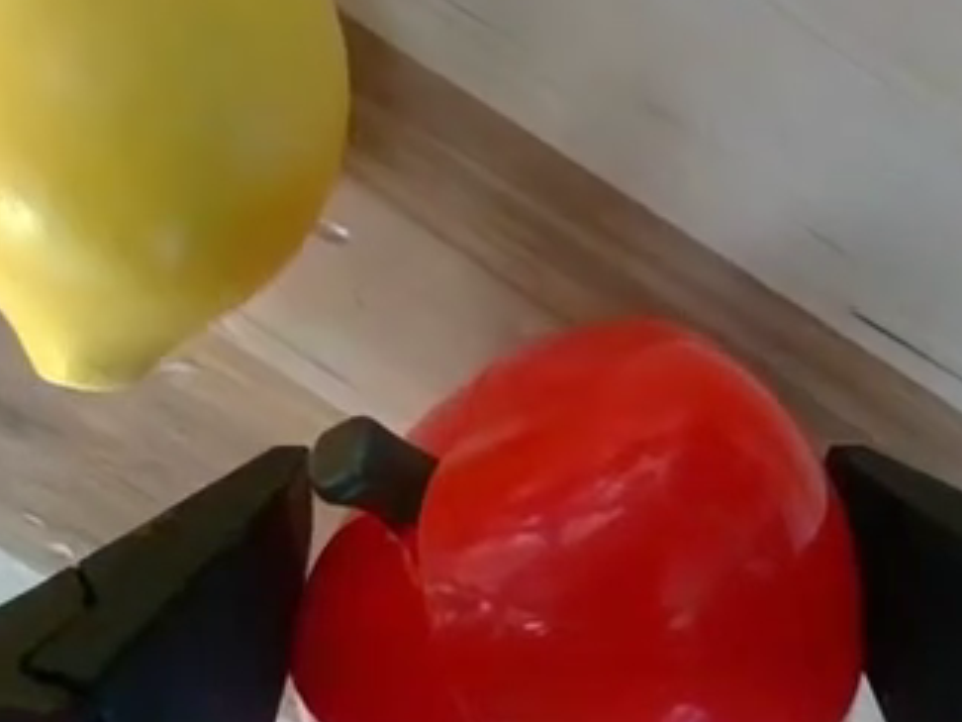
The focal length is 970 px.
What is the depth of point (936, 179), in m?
0.118
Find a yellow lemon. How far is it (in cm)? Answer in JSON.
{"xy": [123, 84], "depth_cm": 8.2}
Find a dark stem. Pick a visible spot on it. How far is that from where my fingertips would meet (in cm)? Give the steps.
Where the fingertips would meet: pixel (589, 498), depth ~ 11.0 cm
Dark stem: pixel (375, 473), depth ~ 8.6 cm
Forward = object depth - fingertip depth = 8.6 - 11.0 = -2.4 cm
Right of the fingertips ~ -2.1 cm
Down from the fingertips ~ -0.6 cm
Distance = sqrt(forward**2 + right**2 + down**2) = sqrt((-2.4)**2 + (-2.1)**2 + (-0.6)**2) = 3.2 cm
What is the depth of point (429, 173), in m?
0.122
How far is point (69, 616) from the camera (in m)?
0.066
